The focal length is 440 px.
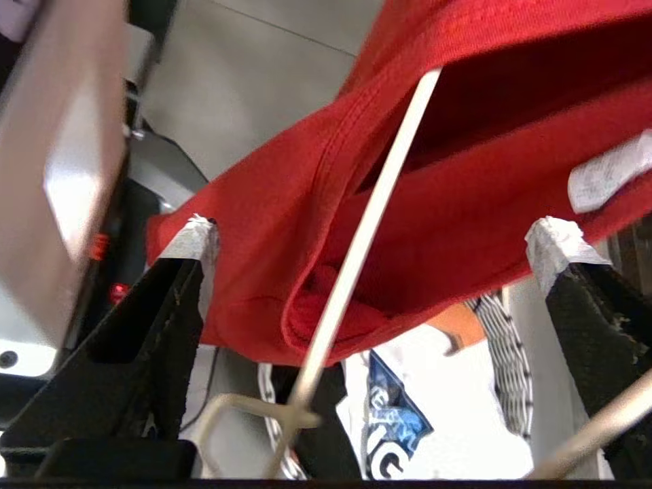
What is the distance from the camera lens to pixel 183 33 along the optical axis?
909 millimetres

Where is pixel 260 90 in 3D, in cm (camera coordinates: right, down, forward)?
(-13.9, -32.7, 93.9)

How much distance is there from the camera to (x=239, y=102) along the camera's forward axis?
91.0 centimetres

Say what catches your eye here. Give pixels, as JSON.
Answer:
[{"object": "garment", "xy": [481, 203]}]

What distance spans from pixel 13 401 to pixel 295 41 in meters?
0.944

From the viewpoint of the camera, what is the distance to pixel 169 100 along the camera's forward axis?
0.844 m

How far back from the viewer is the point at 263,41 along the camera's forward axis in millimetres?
984

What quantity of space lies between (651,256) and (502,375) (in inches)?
15.52

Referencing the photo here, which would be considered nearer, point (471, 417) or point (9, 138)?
point (9, 138)

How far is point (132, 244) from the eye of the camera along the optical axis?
0.530m

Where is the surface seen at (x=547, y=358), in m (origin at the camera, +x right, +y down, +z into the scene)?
(0.433, 0.222, 0.836)

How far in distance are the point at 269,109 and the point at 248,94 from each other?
0.167ft

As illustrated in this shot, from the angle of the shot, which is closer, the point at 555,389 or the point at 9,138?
the point at 9,138

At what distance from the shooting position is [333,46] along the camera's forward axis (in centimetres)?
106.4

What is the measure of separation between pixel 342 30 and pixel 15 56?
3.618ft

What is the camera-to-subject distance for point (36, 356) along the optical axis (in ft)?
0.941

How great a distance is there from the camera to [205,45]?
920mm
